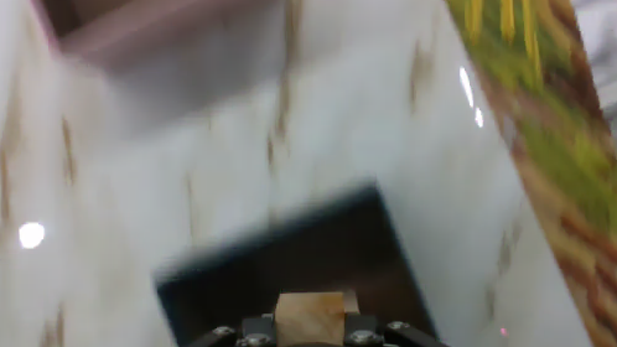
**Question:** Compute the depth of the spot at pixel (29,338) in camera coordinates.
A) 0.81 m B) 0.41 m
**Answer:** B

**Question:** Distance from the spot at pixel (273,5) to the spot at pixel (94,138)?
A) 0.16 m B) 0.28 m
**Answer:** A

**Question:** In this image, is the spot at pixel (383,37) over 0.31 m away from the camera?
A) No B) Yes
**Answer:** B

**Question:** Determine the distance from the spot at pixel (29,338) to the spot at pixel (594,247).
A) 0.23 m B) 0.41 m
**Answer:** B

**Question:** does the camera sit more than 0.54 m from the spot at pixel (594,247)
A) Yes B) No
**Answer:** B

**Question:** Work out how far the spot at pixel (203,4) is from the camera's viewpoint.
A) 0.35 m B) 0.23 m
**Answer:** A

**Question:** I need to know if the spot at pixel (94,138) is closer than 0.6 m to the camera.
A) Yes B) No
**Answer:** A

**Question:** Find the depth of the spot at pixel (133,47).
A) 0.18 m B) 0.37 m
**Answer:** B

